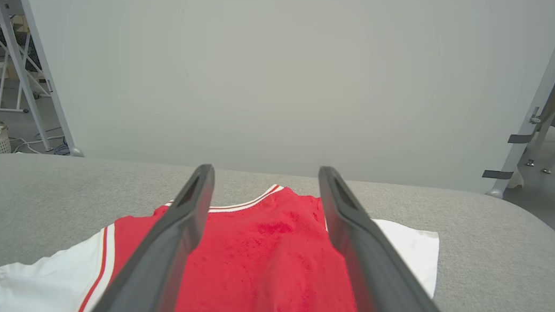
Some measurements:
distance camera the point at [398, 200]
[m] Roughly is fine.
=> 0.40 m
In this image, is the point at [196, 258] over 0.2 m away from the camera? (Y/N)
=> Y
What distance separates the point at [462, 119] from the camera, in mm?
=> 591 mm
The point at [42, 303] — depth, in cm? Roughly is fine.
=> 21 cm
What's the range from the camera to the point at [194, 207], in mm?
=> 83 mm
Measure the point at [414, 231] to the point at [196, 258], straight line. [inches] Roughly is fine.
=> 10 in
